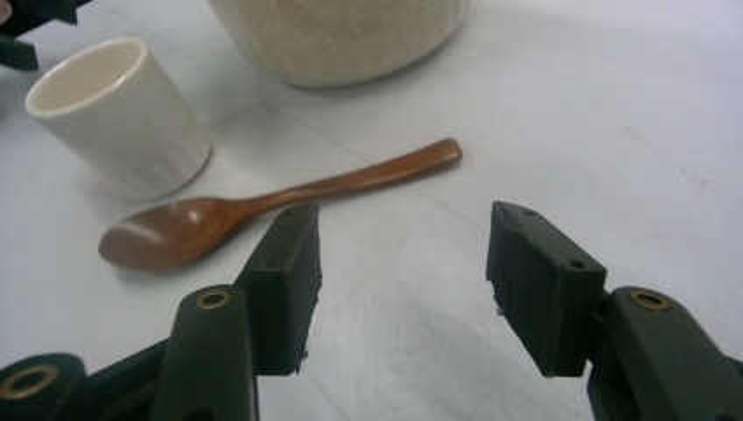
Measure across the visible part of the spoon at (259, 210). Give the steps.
Real size ≈ 19.0 cm
Edge pixels: (102, 255), (461, 153)
Apparent size = √((461 − 102)² + (255 − 153)²) = 373 px
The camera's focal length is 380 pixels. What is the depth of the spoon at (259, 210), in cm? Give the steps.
Distance = focal length × real size / apparent size = 380 × 19.0 / 373 = 19.4 cm
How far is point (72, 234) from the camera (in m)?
0.225
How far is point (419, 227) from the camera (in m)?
0.177
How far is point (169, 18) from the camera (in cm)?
39.4
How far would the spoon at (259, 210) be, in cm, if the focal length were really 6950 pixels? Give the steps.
Distance = focal length × real size / apparent size = 6950 × 19.0 / 373 = 354.0 cm
